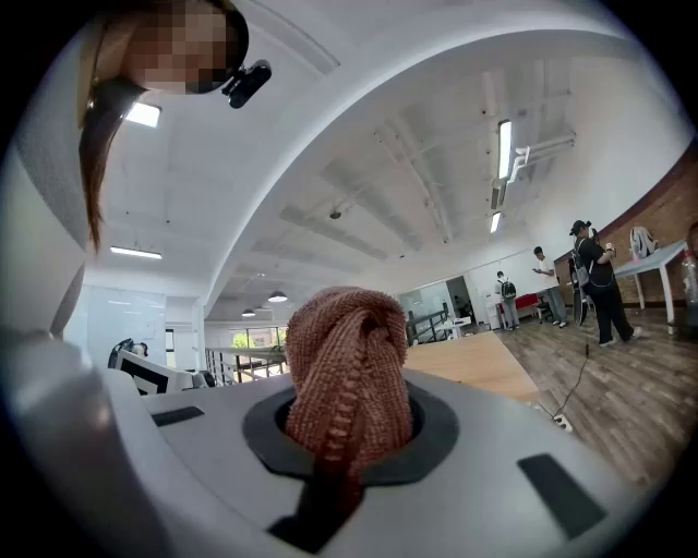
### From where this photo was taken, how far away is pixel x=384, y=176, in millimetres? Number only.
2887

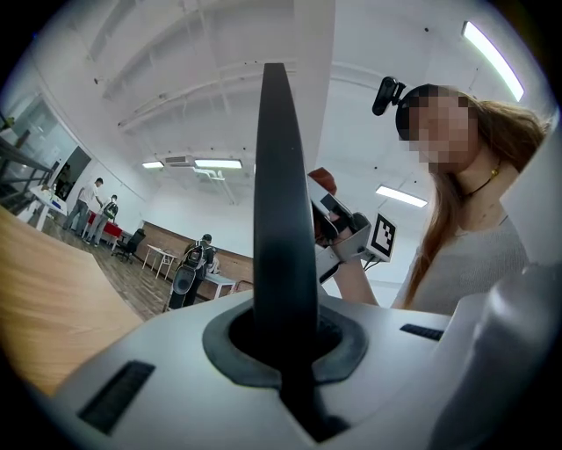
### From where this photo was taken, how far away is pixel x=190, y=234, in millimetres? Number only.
3869

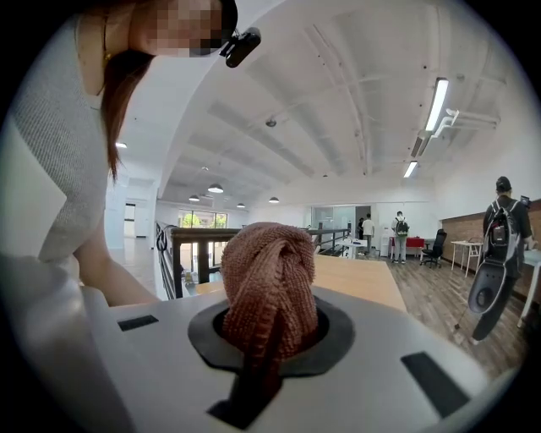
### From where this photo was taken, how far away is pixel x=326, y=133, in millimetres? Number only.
3206

